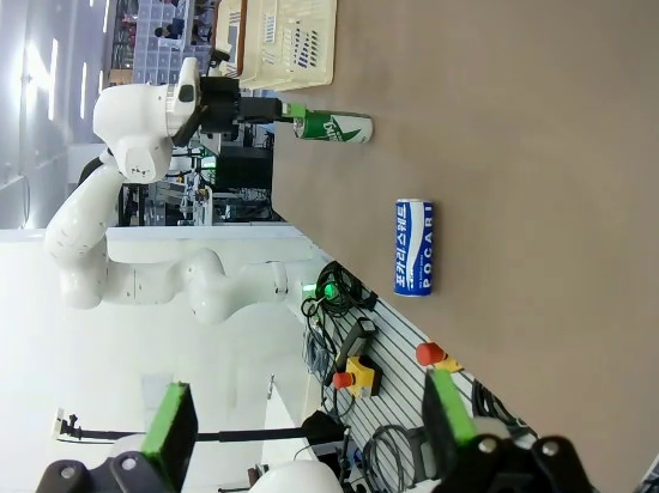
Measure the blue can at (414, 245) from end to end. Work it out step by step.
True size ≈ 13.0 cm
Opposite edges: (413, 296), (415, 200)
Size in the image = √((415 - 413)² + (296 - 200)²) = 96 px
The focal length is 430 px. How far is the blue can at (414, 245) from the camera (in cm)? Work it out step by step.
Distance = focal length × true size / size in the image = 430 × 13.0 / 96 = 58.2 cm
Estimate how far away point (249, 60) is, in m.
0.803
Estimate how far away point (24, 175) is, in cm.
372.4
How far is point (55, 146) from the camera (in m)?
4.842
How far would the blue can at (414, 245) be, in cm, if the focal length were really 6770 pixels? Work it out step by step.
Distance = focal length × true size / size in the image = 6770 × 13.0 / 96 = 916.8 cm
